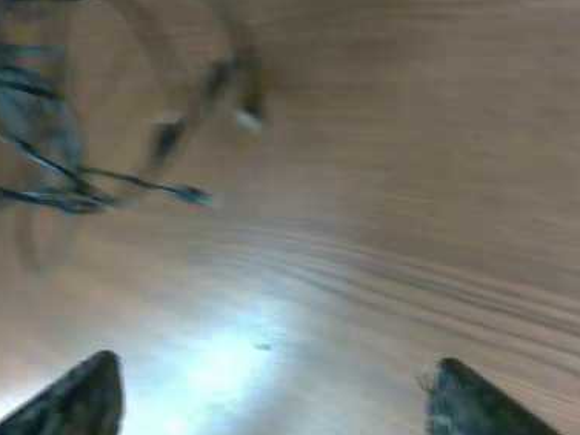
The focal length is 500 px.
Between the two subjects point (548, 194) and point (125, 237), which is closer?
point (548, 194)

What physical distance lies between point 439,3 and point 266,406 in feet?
0.976

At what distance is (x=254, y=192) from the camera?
0.363m

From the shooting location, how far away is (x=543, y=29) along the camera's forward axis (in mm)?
232

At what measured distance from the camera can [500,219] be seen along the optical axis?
0.255 metres

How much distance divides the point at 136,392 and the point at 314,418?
293 millimetres

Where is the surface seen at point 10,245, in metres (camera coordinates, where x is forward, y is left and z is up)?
(0.659, 0.374, -0.037)

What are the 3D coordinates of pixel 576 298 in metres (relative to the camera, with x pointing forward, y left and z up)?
(0.238, -0.135, -0.038)

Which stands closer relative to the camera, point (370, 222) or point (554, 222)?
point (554, 222)

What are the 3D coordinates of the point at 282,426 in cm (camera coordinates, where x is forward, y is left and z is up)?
(37.1, 0.6, -15.3)

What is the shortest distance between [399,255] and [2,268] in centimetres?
60.9

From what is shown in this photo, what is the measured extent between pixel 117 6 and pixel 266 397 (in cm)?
36.5

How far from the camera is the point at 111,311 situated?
1.671ft

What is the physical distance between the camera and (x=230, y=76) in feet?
1.198

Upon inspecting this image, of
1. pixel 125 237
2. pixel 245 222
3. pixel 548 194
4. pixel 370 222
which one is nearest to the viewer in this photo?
pixel 548 194

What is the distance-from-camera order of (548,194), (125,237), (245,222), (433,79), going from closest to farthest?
(548,194) → (433,79) → (245,222) → (125,237)

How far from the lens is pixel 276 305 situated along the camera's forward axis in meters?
0.362

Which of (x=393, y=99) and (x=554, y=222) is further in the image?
(x=393, y=99)

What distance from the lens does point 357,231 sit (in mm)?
310

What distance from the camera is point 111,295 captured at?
0.506 metres

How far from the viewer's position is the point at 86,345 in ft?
1.806

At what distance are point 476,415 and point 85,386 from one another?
55 millimetres

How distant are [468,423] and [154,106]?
0.406 meters
